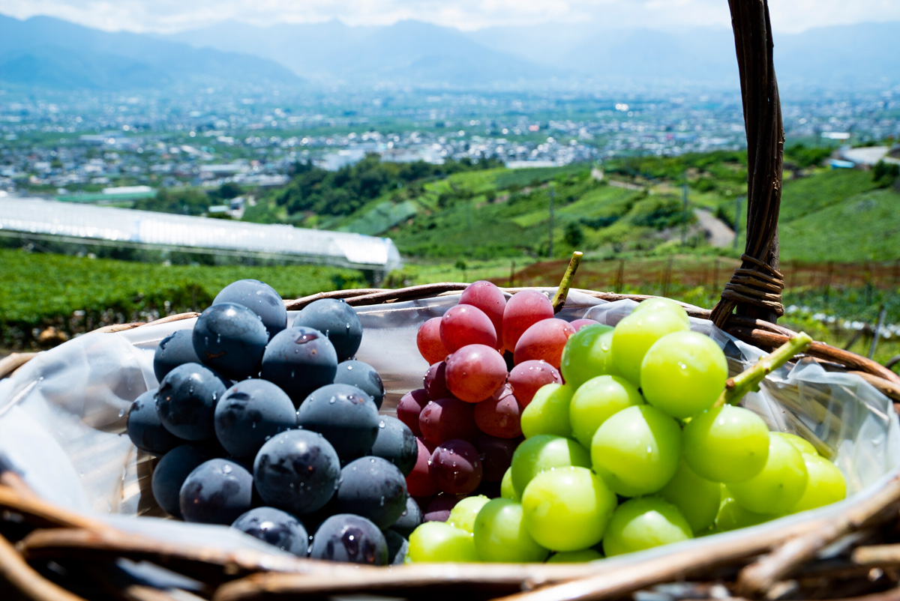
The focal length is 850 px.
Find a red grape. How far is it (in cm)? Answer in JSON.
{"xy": [487, 303], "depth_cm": 35.7}
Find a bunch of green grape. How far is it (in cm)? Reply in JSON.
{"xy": [634, 453], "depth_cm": 23.0}
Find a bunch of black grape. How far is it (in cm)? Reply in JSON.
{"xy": [278, 429], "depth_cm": 26.3}
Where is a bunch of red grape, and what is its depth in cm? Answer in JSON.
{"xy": [478, 389], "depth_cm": 31.4}
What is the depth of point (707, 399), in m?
0.242
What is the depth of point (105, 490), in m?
0.292
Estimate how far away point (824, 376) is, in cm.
28.6
